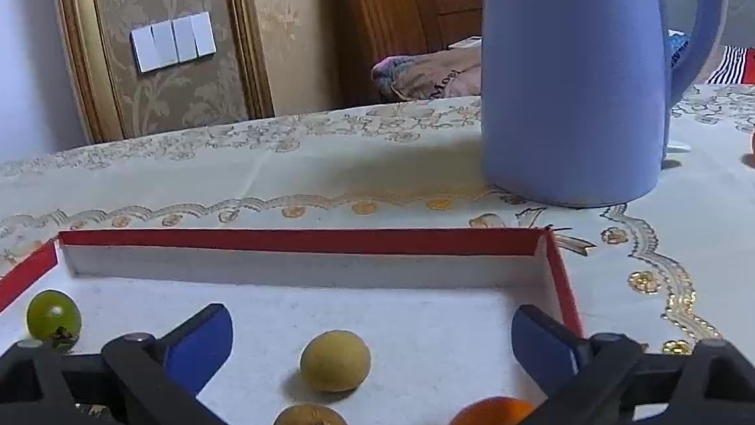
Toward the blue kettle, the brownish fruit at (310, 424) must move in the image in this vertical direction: up.
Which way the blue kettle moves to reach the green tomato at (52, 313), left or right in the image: left.
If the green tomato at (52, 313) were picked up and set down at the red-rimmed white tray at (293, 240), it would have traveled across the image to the right.
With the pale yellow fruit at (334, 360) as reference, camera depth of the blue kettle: farther.
